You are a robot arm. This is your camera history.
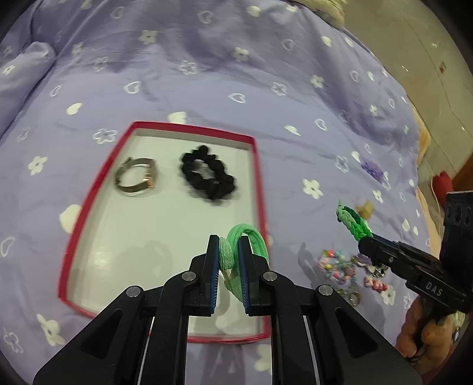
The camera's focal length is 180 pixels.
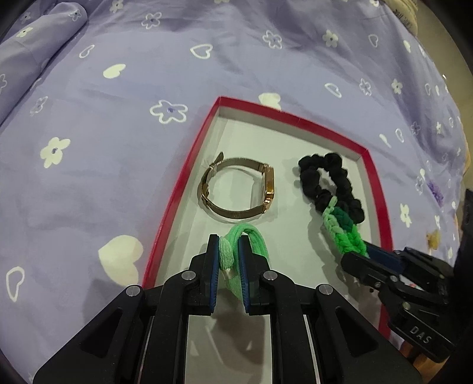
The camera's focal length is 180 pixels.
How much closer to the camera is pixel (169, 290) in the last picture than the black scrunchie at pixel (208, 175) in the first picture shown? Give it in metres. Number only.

0.193

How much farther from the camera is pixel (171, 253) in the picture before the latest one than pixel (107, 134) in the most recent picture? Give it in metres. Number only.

0.037

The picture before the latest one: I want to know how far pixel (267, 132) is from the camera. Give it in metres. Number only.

0.350

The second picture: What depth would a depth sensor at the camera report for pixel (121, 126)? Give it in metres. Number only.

0.159

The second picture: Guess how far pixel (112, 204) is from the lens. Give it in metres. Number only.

0.127

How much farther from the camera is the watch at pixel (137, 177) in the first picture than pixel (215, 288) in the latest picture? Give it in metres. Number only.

0.160

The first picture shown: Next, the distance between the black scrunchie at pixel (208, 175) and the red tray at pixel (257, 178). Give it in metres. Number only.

0.069

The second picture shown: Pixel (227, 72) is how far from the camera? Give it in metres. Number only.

0.229

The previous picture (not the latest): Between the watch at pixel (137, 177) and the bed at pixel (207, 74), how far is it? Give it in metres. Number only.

0.314

